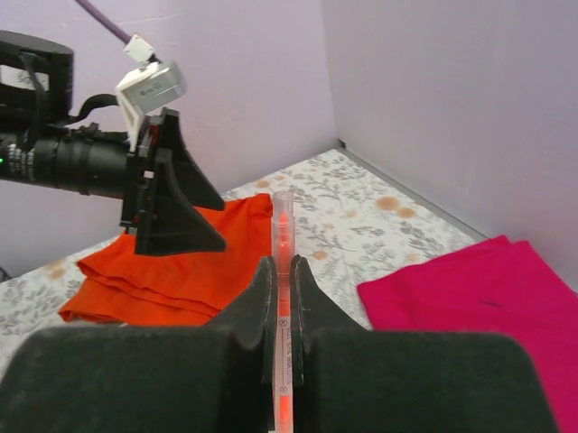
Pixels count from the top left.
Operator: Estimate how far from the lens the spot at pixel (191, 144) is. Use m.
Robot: approx. 0.700 m
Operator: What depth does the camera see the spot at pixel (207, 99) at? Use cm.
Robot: approx. 67.2 cm
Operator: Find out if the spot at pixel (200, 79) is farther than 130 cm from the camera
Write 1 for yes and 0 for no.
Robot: 0
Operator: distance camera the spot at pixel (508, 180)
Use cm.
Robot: approx. 46.4 cm
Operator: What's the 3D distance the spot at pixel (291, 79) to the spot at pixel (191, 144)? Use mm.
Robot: approx. 243 mm
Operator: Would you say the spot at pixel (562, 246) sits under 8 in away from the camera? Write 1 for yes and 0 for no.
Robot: 0
